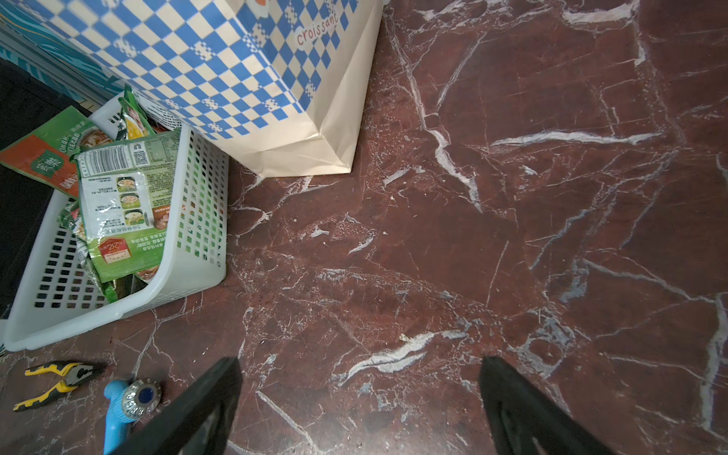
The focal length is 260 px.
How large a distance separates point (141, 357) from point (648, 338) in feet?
1.794

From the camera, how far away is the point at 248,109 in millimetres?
236

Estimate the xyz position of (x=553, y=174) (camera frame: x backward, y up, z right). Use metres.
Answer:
(-0.244, 0.044, 0.188)

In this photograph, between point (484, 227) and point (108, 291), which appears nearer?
point (484, 227)

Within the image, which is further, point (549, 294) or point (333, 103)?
point (333, 103)

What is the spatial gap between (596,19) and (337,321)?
0.418 m

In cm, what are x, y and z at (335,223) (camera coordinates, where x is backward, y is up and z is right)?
(-31.4, 0.1, -2.7)

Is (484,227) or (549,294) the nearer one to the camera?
(549,294)

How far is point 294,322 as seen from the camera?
0.289 m

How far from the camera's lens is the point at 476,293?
0.767ft

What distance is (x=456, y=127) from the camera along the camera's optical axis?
0.978 ft

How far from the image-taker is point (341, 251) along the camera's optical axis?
0.977 feet

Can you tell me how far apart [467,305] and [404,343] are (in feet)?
0.220

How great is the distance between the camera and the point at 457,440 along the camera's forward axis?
0.204 meters

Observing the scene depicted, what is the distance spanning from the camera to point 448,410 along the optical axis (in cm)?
21.2

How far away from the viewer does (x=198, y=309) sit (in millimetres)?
346

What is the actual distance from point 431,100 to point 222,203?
316 millimetres
